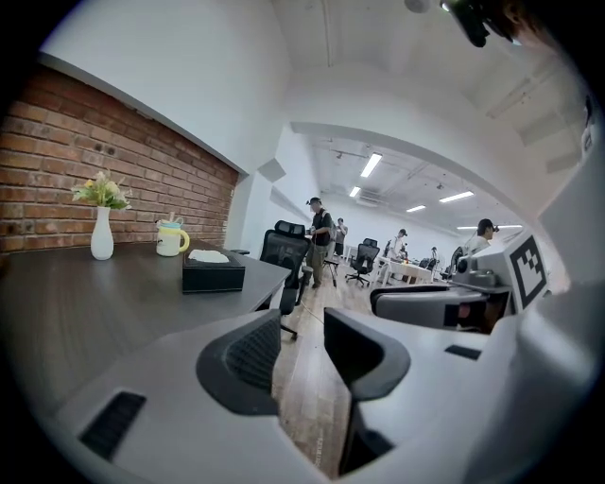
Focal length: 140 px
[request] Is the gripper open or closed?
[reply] Open
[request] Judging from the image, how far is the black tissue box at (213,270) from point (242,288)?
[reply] Somewhere around 0.5 ft.
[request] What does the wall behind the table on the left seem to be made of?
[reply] Reddish-brown brick
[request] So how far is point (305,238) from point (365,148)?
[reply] My estimate is 9.3 ft.
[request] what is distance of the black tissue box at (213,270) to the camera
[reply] I'd estimate 1.3 ft.
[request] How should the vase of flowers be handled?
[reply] Grip the vase gently and keep it upright
